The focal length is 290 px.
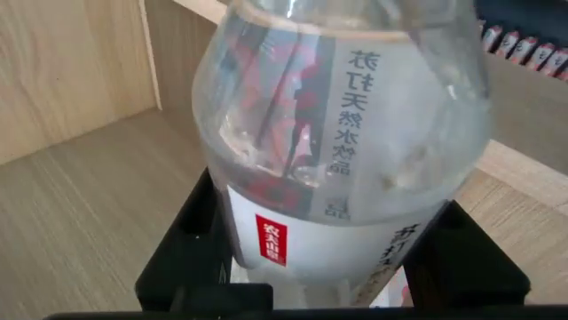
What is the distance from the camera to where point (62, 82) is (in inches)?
16.96

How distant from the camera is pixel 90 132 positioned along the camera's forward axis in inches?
19.85

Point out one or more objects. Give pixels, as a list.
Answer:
- bottle (337,160)

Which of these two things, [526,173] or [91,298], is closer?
[526,173]

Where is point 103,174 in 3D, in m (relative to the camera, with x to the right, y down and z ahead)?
(-0.278, 0.027, 0.446)

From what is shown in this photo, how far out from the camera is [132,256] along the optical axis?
14.29 inches

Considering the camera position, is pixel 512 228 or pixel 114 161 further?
pixel 114 161

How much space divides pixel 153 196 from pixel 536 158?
0.43 m

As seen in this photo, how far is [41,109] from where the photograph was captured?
42.9 cm

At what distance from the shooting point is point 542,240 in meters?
0.35

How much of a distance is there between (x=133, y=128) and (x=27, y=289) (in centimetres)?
28.8

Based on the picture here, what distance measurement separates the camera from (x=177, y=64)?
54.5cm

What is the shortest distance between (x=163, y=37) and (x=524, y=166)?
0.52 metres

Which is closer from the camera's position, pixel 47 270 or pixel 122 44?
pixel 47 270

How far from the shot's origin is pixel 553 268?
0.35m

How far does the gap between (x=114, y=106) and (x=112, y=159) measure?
0.349ft

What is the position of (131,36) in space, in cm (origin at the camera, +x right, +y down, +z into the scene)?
(-24.5, -19.8, 46.7)

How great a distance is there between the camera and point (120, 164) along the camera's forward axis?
1.524 ft
